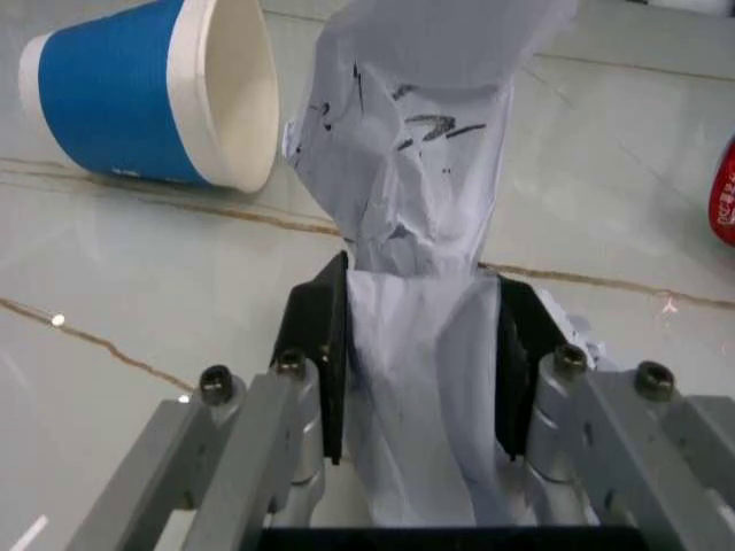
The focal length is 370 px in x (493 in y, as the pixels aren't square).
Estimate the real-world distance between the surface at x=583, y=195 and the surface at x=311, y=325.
about 0.199m
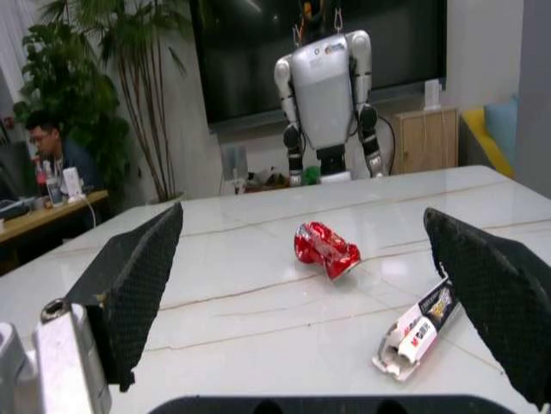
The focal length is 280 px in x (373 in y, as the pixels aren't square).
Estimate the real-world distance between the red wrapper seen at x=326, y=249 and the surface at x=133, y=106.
about 2.791m
